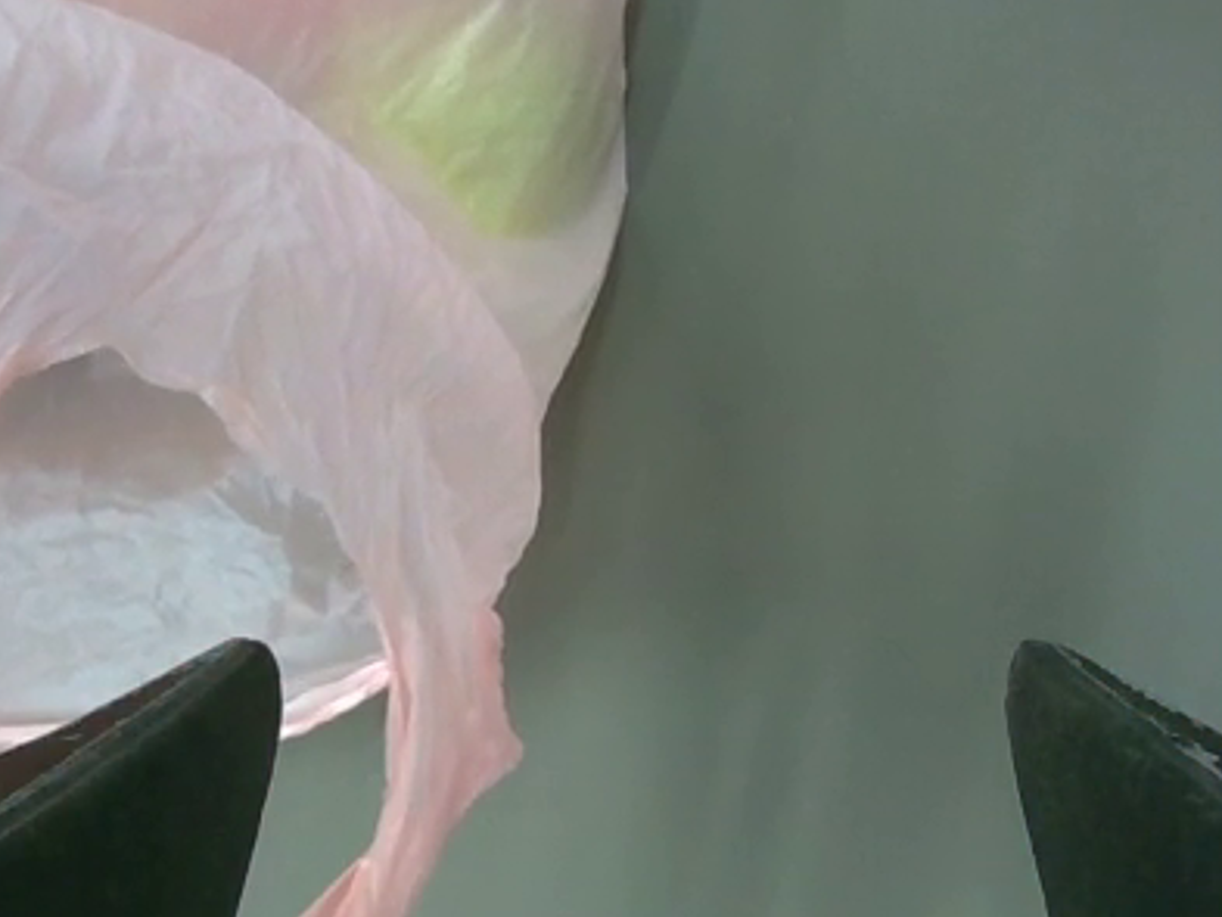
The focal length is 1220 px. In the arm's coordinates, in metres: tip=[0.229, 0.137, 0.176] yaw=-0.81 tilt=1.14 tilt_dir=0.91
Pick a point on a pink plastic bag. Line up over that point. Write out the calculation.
Pink plastic bag: pixel (303, 256)
Going straight down, the gripper lands at: (860, 735)
Error right in the image ≈ -0.058 m
Error up in the image ≈ 0.066 m
Image right, in the arm's axes = (cos(yaw), sin(yaw)) = (cos(-0.81), sin(-0.81)) = (0.689, -0.724)
Image up, in the arm's axes = (-sin(yaw), cos(yaw)) = (0.724, 0.689)
Move = error right × image right + error up × image up = -0.058 × (0.689, -0.724) + 0.066 × (0.724, 0.689) = (0.008, 0.087) m
New position = tip + move = (0.229, 0.137) + (0.008, 0.087) = (0.237, 0.224) m
Distance to move = √(0.008² + 0.087²) = 0.087 m
Already lined up (within 0.02 m)? 0.087 ≥ 0.02, so no
